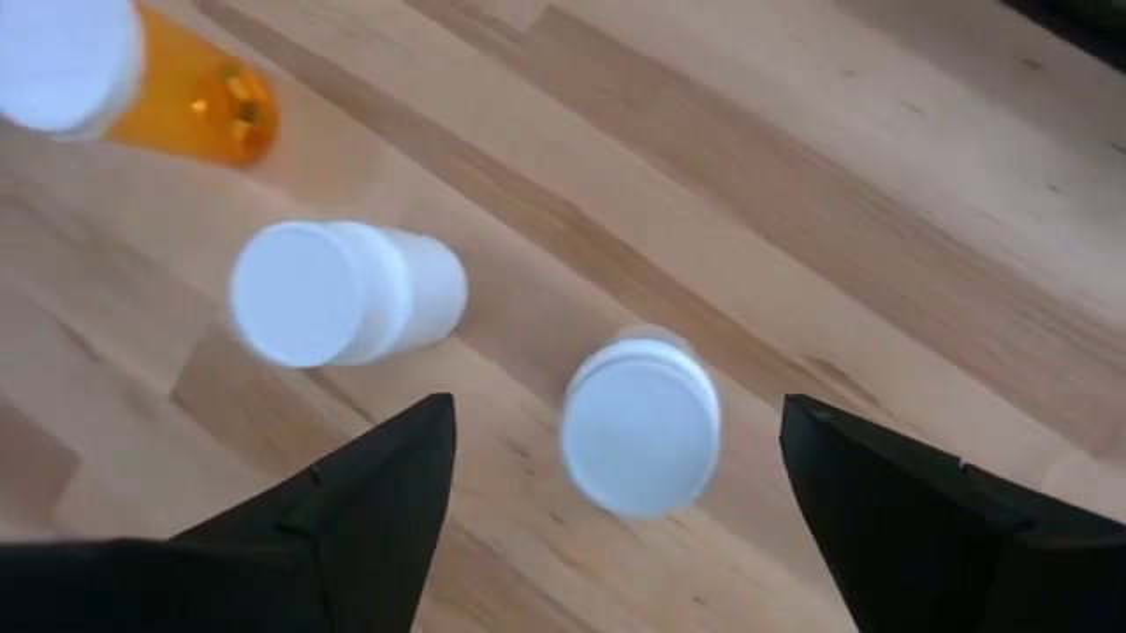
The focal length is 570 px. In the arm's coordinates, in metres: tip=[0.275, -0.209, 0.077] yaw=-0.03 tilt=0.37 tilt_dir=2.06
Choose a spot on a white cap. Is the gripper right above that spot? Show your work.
White cap: at (643, 398)
Going straight down, the gripper lands at: (634, 399)
Error right in the picture ≈ 0.002 m
Error up in the picture ≈ 0.000 m
Picture right, in the arm's axes = (cos(yaw), sin(yaw)) = (cos(-0.03), sin(-0.03)) = (1.000, -0.030)
Picture up, in the arm's axes = (-sin(yaw), cos(yaw)) = (0.030, 1.000)
Move = error right · picture right + error up · picture up = 0.002 · (1.000, -0.030) + 0.000 · (0.030, 1.000) = (0.002, 0.000) m
Goal = tip + move = (0.275, -0.209) + (0.002, 0.000) = (0.277, -0.209) m
Length of the move = √(0.002² + 0.000²) = 0.002 m
Lined up (within 0.02 m)? 0.002 < 0.02, so yes
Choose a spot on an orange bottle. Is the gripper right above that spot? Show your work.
Orange bottle: at (115, 78)
Going straight down, the gripper lands at: (634, 399)
Error right in the picture ≈ -0.133 m
Error up in the picture ≈ 0.077 m
Picture right, in the arm's axes = (cos(yaw), sin(yaw)) = (cos(-0.03), sin(-0.03)) = (1.000, -0.030)
Picture up, in the arm's axes = (-sin(yaw), cos(yaw)) = (0.030, 1.000)
Move = error right · picture right + error up · picture up = -0.133 · (1.000, -0.030) + 0.077 · (0.030, 1.000) = (-0.131, 0.081) m
Goal = tip + move = (0.275, -0.209) + (-0.131, 0.081) = (0.144, -0.128) m
Length of the move = √((-0.131)² + 0.081²) = 0.154 m
Lined up (within 0.02 m)? 0.154 ≥ 0.02, so no
